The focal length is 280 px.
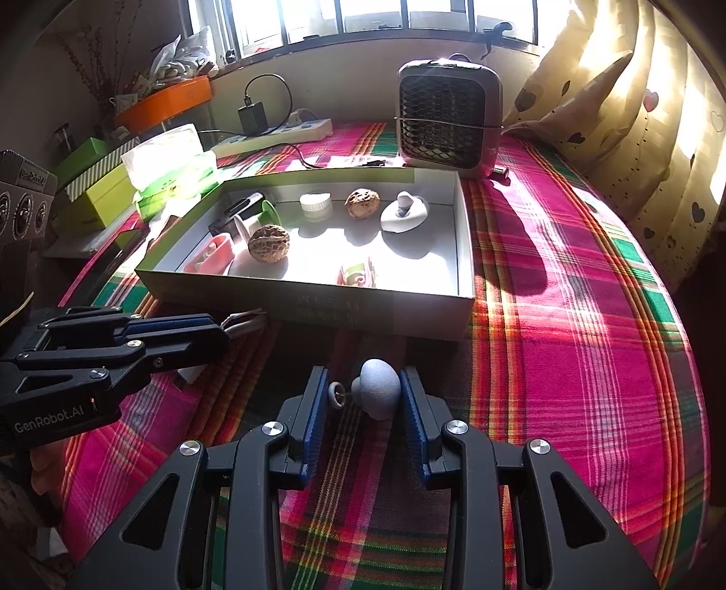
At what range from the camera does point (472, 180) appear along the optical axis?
26.2cm

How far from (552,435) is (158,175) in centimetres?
51.4

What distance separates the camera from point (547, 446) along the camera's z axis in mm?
62

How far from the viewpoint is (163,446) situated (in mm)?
116

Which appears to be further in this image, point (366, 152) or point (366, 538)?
point (366, 152)

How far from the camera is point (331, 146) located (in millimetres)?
388

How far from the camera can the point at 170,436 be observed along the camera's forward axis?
0.121 m

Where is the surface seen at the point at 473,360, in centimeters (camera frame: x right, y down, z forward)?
(6.0, 2.9, 13.7)

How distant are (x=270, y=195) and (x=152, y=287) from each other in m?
0.139

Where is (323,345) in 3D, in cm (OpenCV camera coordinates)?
(-2.0, 2.2, 15.4)

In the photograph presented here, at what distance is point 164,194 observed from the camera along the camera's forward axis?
298mm

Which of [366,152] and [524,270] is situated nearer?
[524,270]

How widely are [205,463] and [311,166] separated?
349mm

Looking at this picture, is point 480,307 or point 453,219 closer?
point 480,307

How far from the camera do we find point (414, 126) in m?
0.251

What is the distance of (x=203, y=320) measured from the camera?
0.132m

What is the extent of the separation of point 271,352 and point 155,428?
3.65 inches
